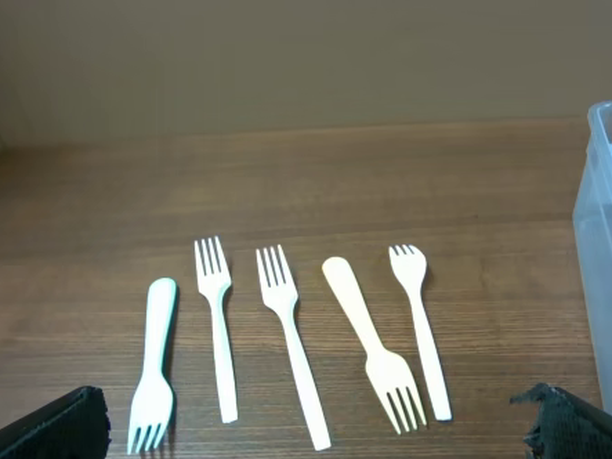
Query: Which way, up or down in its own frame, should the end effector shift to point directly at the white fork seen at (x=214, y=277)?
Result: down
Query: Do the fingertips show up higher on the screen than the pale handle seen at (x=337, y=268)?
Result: no
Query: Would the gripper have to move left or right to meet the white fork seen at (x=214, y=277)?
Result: left
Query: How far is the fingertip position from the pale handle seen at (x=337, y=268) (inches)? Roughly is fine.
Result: about 11in
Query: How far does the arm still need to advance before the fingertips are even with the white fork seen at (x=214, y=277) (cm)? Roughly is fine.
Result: about 26cm
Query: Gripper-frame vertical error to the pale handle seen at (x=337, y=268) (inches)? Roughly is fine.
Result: 4in down
